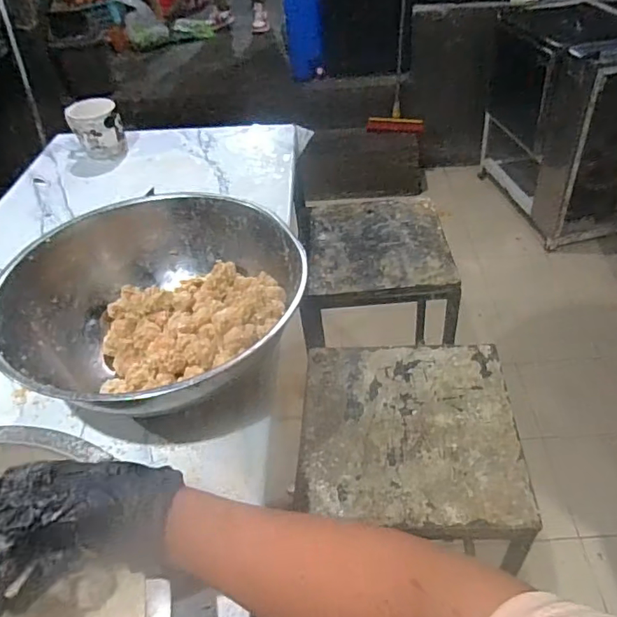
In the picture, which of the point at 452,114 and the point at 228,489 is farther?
the point at 452,114

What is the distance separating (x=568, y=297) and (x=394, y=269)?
1284 millimetres

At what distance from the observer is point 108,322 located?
0.64 m

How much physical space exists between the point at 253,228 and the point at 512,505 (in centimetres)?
47.3

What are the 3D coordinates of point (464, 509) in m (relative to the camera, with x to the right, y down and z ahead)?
(0.191, 0.246, 0.585)

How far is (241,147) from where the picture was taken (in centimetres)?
102.6

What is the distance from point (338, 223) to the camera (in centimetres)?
106.1

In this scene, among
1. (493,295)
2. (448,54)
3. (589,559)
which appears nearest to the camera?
(589,559)

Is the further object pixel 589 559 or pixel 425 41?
pixel 425 41

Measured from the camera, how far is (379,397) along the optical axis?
721 mm

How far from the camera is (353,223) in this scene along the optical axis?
1.06 metres

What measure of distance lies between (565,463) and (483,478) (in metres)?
1.09

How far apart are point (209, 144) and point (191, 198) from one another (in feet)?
1.42

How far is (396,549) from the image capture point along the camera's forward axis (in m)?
0.29

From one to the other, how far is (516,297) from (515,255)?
0.30 m

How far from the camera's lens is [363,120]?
264.2 centimetres

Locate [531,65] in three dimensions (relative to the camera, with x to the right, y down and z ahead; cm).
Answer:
(101.1, -109.9, 216.6)

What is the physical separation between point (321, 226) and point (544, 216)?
1.48 meters

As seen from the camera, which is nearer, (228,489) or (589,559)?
(228,489)

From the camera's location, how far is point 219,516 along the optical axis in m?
0.33

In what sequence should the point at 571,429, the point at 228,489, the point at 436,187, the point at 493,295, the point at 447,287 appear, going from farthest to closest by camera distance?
the point at 436,187 → the point at 493,295 → the point at 571,429 → the point at 447,287 → the point at 228,489

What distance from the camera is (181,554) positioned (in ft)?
1.08

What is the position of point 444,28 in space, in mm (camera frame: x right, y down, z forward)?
(651, -1336, 2324)
